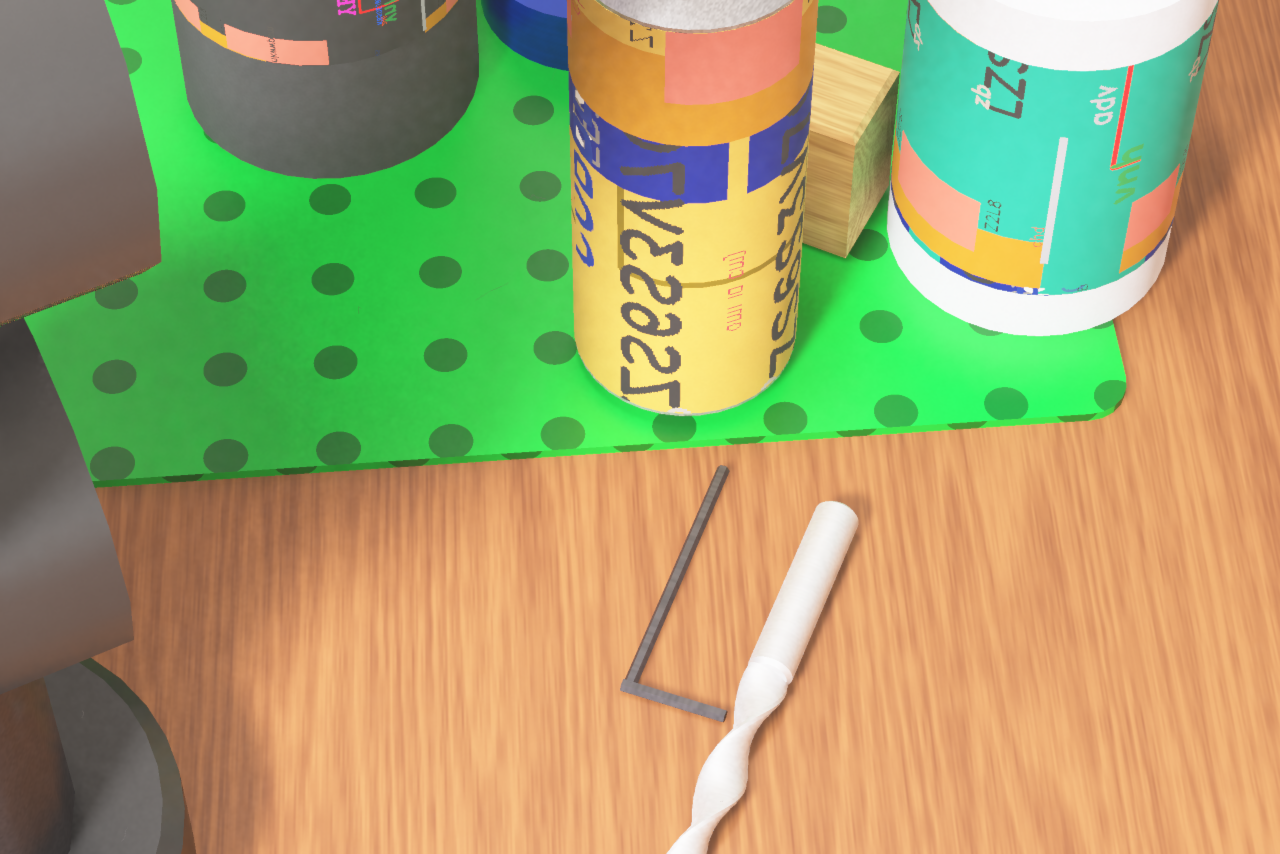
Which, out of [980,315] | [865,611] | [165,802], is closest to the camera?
[165,802]

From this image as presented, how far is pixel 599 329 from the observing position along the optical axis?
709 mm

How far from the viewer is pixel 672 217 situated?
2.181ft

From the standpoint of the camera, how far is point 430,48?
0.75 m

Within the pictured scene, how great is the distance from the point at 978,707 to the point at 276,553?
16.3cm

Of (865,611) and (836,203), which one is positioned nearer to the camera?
(865,611)

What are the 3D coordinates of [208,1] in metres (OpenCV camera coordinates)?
(-0.103, -0.101, 0.733)

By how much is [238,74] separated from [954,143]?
0.18 m

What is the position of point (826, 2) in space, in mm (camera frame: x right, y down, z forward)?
(49, -112, 809)

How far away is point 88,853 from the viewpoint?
0.61 meters

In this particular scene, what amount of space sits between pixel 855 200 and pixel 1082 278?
0.06 meters

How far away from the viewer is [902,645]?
0.69 meters

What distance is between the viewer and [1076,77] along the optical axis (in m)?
0.67

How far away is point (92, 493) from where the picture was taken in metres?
0.52

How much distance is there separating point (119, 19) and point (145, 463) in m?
0.15

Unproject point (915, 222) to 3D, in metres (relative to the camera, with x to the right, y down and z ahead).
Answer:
(0.066, -0.049, 0.733)

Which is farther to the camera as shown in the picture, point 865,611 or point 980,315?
point 980,315

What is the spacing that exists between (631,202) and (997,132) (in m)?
0.09

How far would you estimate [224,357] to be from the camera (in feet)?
2.41

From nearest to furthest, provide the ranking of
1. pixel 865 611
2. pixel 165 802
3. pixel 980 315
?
pixel 165 802 → pixel 865 611 → pixel 980 315

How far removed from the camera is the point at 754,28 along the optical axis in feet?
2.04

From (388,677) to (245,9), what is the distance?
0.542 ft
